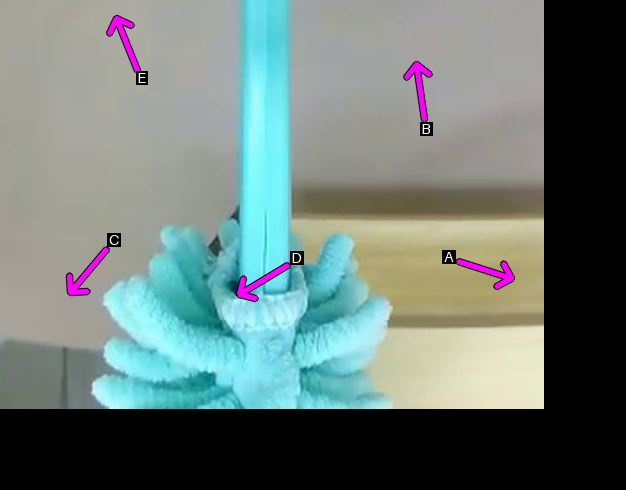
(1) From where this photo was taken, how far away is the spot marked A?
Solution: 453 mm or so.
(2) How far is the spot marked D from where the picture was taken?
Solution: Roughly 119 mm from the viewpoint.
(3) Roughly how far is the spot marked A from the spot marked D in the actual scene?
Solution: That's roughly 383 mm.
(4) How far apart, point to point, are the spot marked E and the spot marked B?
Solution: Close to 300 mm.
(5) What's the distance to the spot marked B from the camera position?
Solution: Maybe 582 mm.
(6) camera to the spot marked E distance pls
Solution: The depth is 615 mm.
